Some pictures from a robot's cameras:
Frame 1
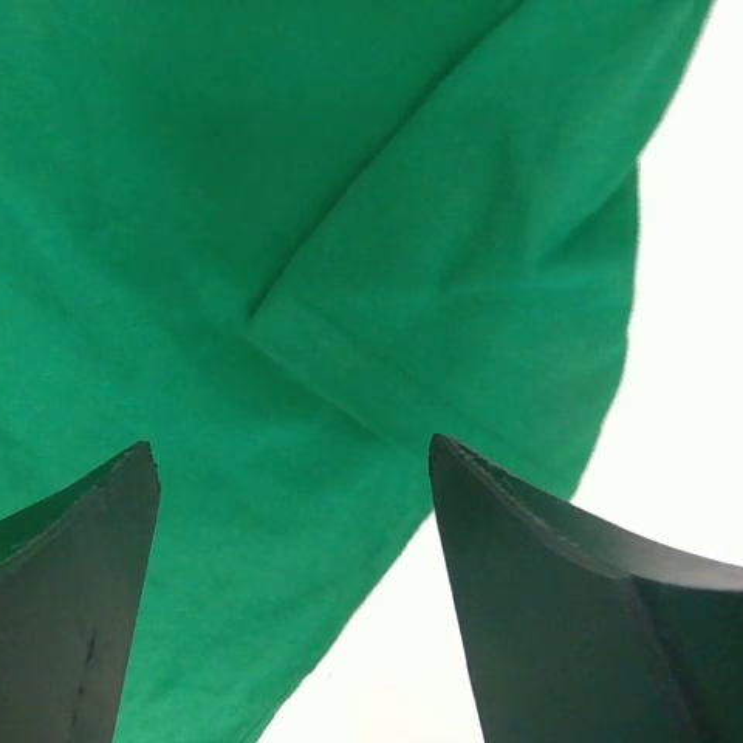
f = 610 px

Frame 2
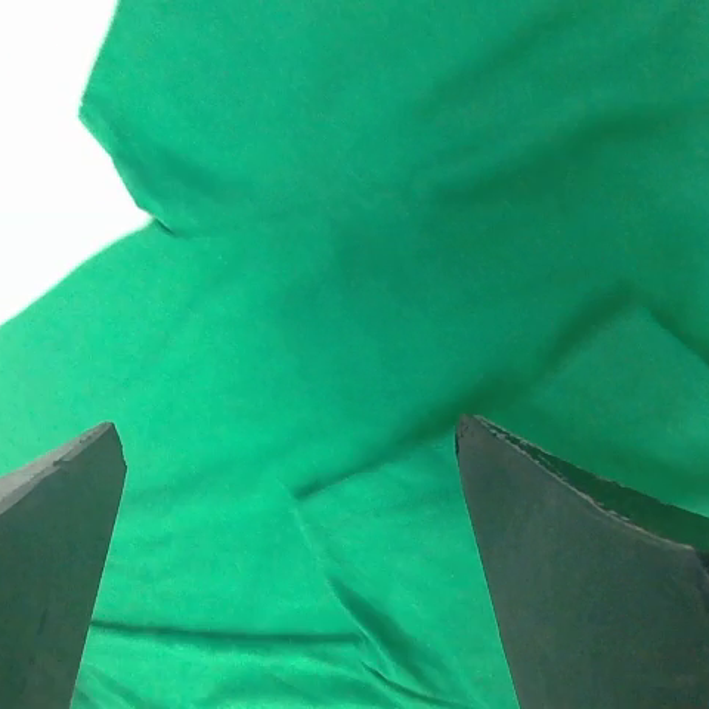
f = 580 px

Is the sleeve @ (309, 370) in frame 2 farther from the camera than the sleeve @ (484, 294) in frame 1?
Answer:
Yes
